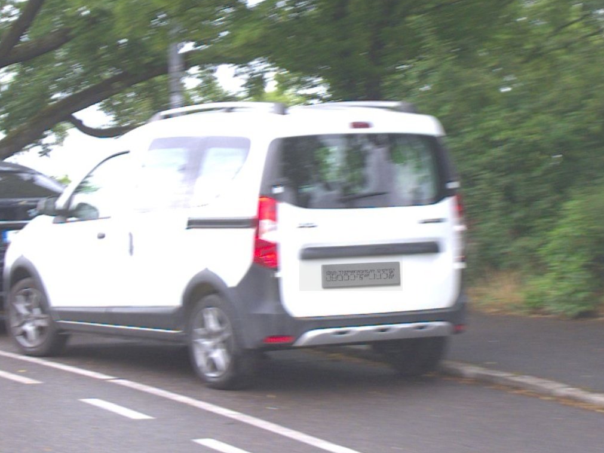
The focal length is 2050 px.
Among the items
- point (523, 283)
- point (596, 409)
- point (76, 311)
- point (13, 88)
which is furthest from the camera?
point (13, 88)

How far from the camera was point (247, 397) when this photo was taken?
1307cm

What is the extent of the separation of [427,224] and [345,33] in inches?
319

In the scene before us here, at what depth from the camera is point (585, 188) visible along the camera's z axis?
18371 millimetres

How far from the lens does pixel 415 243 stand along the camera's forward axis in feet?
42.8

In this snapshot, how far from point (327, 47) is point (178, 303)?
24.0 ft

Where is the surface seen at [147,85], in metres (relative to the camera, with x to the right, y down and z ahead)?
(-2.31, -2.11, 30.61)

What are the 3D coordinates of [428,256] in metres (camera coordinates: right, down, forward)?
(0.80, 0.19, 13.07)

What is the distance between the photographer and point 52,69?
32.6 metres

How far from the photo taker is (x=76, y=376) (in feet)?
47.2

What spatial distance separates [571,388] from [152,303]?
290 centimetres

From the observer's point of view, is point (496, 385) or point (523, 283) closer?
point (496, 385)

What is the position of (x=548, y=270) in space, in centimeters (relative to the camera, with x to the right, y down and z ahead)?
(213, 37, 1781)

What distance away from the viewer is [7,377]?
1442cm

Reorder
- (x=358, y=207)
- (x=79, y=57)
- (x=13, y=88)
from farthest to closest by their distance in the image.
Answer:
(x=79, y=57) > (x=13, y=88) > (x=358, y=207)

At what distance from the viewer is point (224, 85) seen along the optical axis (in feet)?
97.2

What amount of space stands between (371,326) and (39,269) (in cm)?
348

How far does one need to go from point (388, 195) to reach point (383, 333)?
119 centimetres

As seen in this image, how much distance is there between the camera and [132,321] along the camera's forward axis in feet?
46.4

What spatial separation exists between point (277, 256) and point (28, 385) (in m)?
2.64

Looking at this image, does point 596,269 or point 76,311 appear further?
point 596,269

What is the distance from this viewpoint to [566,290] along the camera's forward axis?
16536 millimetres

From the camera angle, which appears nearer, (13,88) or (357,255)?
(357,255)
